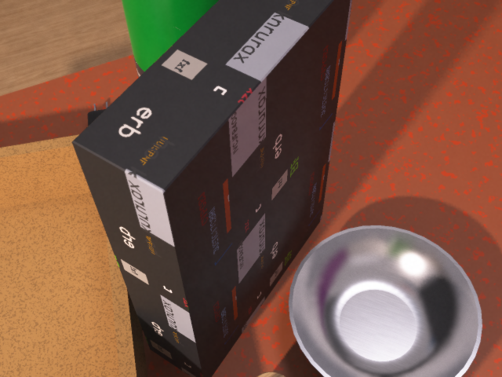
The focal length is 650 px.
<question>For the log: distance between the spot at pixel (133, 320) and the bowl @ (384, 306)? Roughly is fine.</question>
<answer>21 centimeters</answer>
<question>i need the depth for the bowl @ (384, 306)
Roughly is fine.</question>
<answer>56 centimeters</answer>
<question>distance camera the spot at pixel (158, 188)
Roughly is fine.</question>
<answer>30 centimeters</answer>
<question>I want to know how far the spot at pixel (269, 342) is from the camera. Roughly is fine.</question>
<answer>55 centimeters</answer>
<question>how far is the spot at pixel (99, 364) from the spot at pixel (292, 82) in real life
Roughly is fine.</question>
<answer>30 centimeters</answer>
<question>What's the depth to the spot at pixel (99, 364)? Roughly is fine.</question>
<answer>53 centimeters</answer>
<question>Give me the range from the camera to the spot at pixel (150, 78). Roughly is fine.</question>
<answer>34 centimeters</answer>
